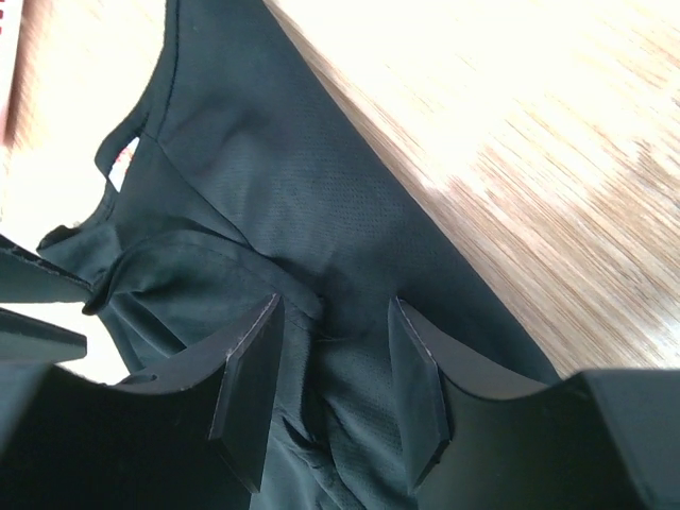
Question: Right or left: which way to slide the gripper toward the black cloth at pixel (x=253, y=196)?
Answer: left

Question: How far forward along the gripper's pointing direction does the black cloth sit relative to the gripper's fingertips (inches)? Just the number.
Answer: 1.9

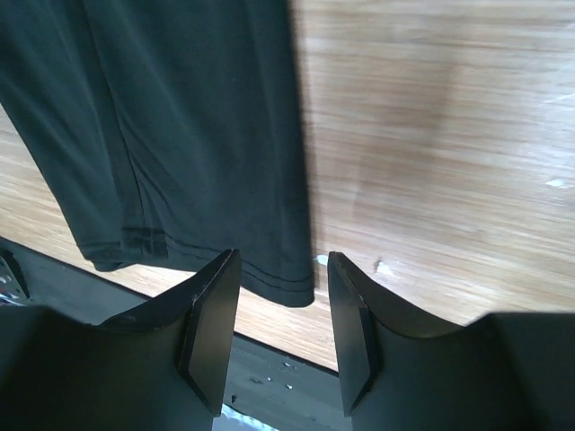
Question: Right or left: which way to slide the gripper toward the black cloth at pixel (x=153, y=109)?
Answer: left

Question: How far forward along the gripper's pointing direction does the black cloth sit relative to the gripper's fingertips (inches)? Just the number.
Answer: 3.1

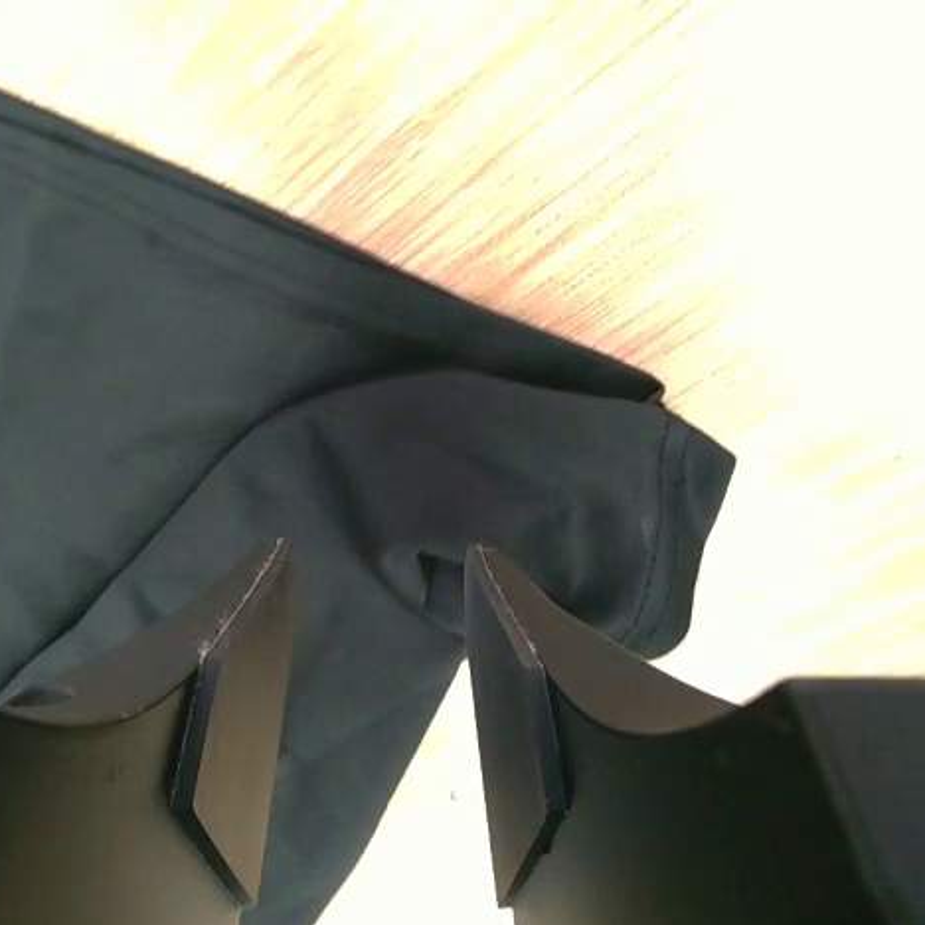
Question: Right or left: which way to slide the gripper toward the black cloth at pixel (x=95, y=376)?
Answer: left

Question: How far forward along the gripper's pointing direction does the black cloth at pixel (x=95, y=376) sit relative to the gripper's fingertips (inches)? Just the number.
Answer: 4.3

